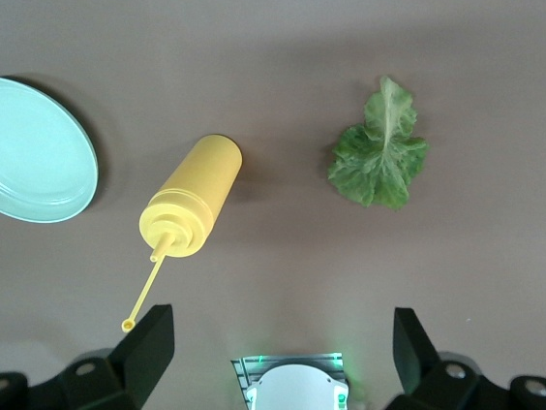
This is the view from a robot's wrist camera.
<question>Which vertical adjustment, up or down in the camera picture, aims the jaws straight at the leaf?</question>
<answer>Up</answer>
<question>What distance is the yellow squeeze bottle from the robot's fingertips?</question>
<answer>About 8in</answer>
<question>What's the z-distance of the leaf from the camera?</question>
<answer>About 18in</answer>
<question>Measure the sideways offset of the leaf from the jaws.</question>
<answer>Right 4in</answer>
